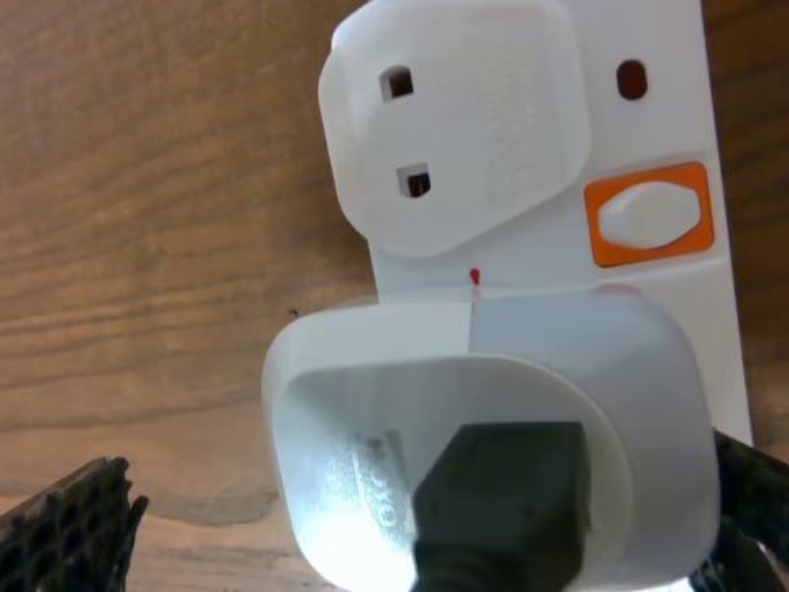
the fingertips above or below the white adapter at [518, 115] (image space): Below.
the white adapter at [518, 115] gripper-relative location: Right by 1.0 inches, up by 2.4 inches and forward by 1.0 inches.
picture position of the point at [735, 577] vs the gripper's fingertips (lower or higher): Lower.
